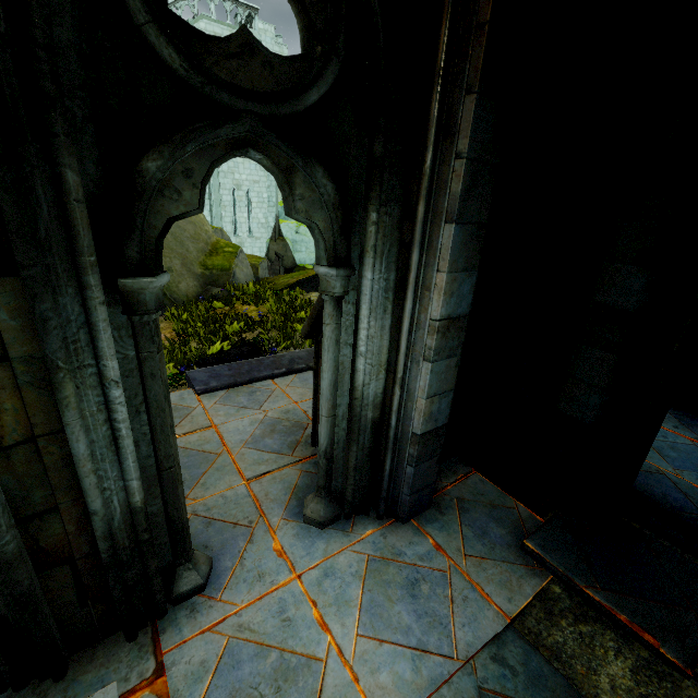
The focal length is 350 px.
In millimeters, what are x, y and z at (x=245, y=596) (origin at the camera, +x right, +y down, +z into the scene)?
(-731, 1753, 2477)

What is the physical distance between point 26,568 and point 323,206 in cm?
243

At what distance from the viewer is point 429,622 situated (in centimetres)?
240

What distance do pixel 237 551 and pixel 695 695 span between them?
307 centimetres

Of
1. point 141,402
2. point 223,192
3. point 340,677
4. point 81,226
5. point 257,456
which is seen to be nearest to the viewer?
point 81,226

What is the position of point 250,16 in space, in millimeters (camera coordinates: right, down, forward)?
(-6138, -20652, 21703)

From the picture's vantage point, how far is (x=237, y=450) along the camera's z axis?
152 inches

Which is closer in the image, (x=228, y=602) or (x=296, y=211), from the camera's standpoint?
(x=296, y=211)

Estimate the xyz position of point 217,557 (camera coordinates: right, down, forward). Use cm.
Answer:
(-103, 163, 273)

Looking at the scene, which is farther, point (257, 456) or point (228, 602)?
point (257, 456)

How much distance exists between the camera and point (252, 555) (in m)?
2.76

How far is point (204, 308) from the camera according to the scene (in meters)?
9.17

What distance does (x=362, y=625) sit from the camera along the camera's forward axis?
7.72ft

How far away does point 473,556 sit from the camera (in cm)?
287

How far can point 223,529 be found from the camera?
2.96 meters

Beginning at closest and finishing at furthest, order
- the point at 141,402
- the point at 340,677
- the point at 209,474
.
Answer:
the point at 141,402
the point at 340,677
the point at 209,474

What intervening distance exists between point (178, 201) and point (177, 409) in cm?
352

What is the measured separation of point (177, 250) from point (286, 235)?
53.5ft

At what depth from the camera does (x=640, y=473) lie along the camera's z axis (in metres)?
4.04

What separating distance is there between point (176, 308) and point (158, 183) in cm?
856

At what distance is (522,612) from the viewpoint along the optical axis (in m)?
2.58

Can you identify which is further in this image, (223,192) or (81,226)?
(223,192)

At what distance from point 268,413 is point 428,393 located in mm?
2596
